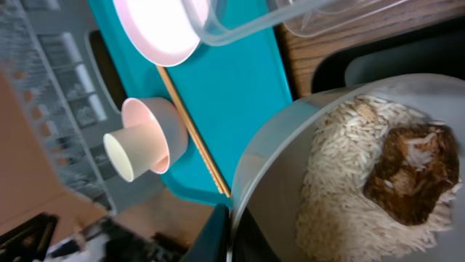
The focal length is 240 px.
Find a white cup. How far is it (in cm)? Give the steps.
Location: (136, 148)
Endpoints: (129, 127), (144, 172)
Size in the image = sqrt((144 - 129)^2 + (172 - 127)^2) = 47 px
True size: about 6.6 cm
Distance from the camera = focal length * true size / size in the image = 240 * 6.6 / 47 = 33.7 cm
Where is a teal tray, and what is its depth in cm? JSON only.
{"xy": [229, 80], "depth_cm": 26.5}
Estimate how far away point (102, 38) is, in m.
0.416
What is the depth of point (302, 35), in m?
0.190
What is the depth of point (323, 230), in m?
0.118
